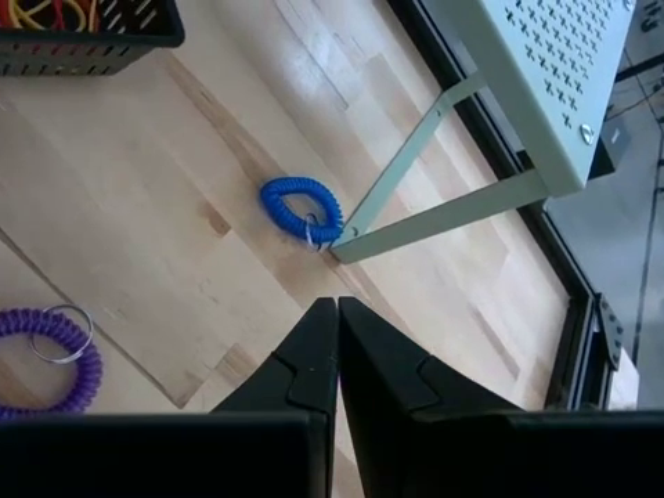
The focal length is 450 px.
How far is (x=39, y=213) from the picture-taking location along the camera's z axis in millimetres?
189

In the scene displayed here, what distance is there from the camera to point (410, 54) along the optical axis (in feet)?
1.359

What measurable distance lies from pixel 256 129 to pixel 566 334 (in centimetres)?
39.6

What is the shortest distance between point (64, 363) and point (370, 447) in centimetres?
15.7

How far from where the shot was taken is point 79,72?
0.677ft

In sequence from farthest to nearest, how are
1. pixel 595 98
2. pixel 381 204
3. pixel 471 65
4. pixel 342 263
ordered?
pixel 471 65 > pixel 381 204 > pixel 342 263 > pixel 595 98

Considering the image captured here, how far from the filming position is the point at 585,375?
0.473 metres

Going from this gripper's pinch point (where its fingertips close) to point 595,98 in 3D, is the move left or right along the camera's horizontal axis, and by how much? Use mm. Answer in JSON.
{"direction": "right", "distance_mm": 123}

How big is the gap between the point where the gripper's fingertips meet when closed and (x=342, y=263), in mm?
194

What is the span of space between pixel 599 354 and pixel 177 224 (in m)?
0.475

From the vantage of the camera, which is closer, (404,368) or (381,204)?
(404,368)

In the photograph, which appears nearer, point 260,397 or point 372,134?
point 260,397

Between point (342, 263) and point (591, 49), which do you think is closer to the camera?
point (591, 49)

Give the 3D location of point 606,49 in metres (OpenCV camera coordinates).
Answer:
(0.150, -0.109, 0.254)

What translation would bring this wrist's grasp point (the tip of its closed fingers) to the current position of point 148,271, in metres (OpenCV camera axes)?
(-0.094, -0.007, 0.107)

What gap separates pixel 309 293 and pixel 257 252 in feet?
0.140

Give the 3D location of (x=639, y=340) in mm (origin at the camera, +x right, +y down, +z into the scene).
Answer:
(2027, 608, 3097)

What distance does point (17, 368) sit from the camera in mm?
172

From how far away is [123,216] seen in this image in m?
0.213

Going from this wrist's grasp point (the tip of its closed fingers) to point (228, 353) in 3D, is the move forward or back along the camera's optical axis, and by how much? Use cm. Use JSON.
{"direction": "forward", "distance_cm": 12.7}

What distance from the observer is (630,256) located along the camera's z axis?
3.322 m

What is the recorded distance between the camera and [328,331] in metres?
0.086

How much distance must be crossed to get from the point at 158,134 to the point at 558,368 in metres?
0.430

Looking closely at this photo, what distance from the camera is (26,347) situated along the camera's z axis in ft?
0.573

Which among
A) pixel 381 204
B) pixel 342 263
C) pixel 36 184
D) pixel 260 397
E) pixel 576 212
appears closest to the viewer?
pixel 260 397

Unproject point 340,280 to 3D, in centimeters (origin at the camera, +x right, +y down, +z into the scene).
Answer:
(0.5, 2.0, 30.0)

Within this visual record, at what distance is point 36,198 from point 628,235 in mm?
3932
